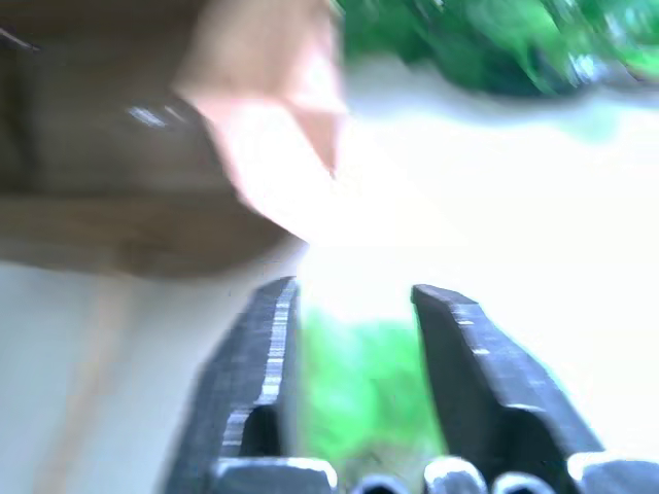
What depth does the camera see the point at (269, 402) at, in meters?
Approx. 0.059 metres.
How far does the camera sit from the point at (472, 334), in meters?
Approx. 0.070 metres.
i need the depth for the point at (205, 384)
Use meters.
Approx. 0.062 metres.
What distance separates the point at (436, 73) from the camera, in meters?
Approx. 0.308 metres.
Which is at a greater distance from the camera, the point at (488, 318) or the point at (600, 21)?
The point at (600, 21).
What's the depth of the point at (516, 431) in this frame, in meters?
Approx. 0.061 metres.
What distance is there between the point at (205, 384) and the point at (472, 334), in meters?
Approx. 0.045 metres.
